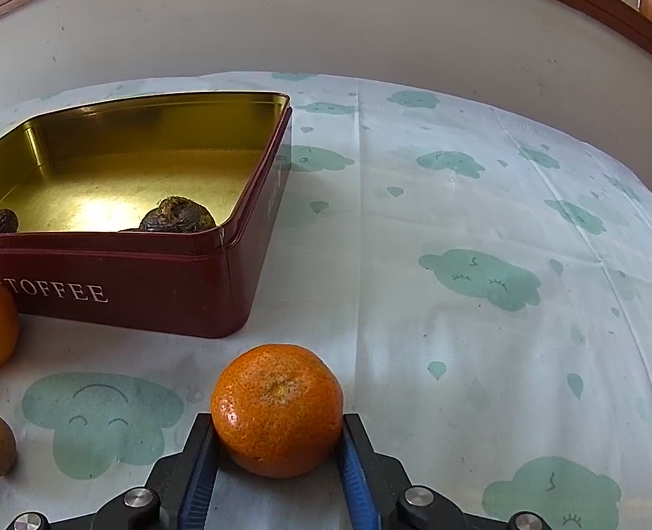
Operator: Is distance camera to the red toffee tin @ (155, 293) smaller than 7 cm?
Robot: no
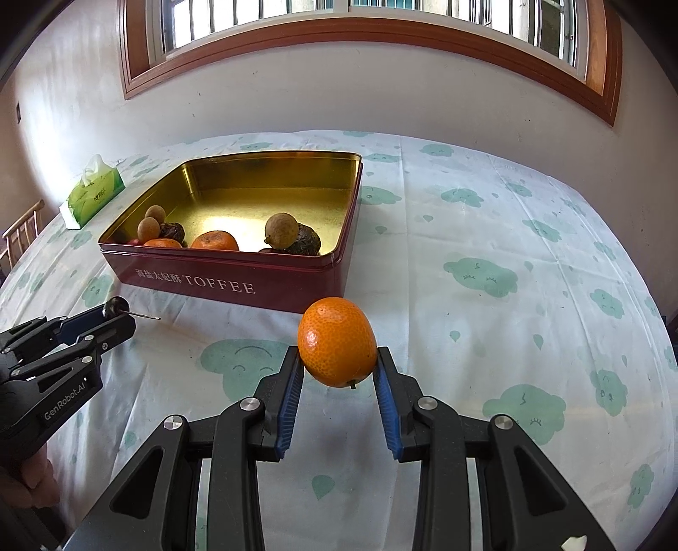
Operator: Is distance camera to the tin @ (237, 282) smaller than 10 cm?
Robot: no
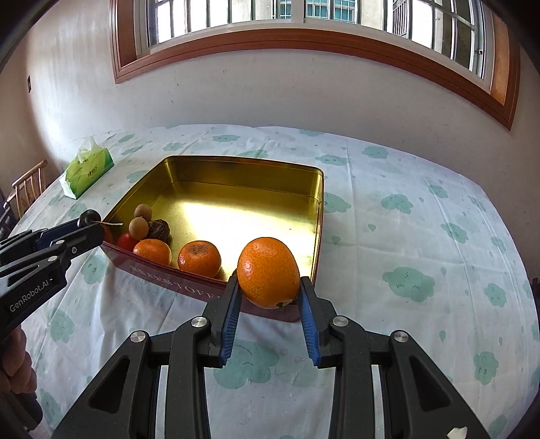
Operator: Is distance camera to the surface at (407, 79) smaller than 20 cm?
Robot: no
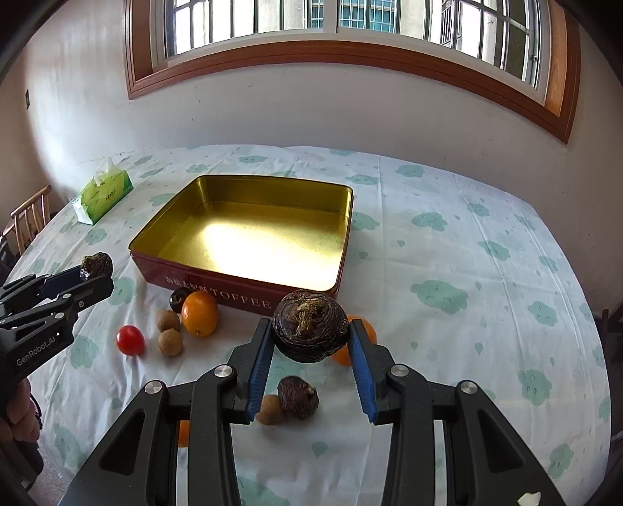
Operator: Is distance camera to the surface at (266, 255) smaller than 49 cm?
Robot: yes
